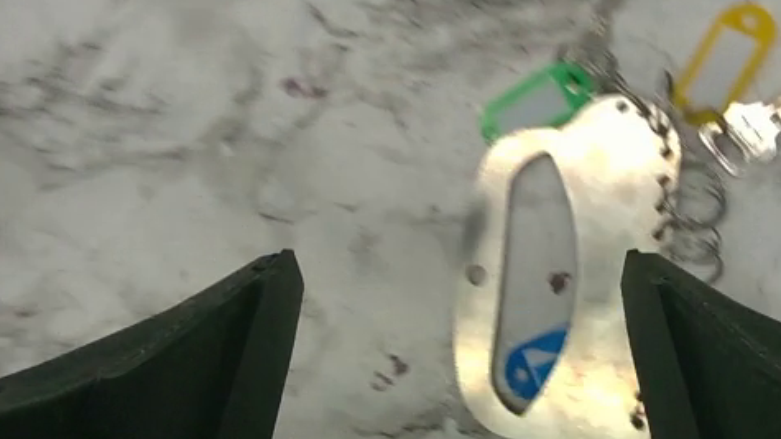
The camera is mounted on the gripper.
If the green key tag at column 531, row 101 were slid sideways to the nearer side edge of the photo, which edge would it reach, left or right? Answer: Right
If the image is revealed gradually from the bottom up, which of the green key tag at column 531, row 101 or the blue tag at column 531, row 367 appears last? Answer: The green key tag
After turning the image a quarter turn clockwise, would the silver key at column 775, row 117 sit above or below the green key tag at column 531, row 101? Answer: Below
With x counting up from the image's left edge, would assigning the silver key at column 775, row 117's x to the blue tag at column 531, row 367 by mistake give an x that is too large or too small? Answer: Too large
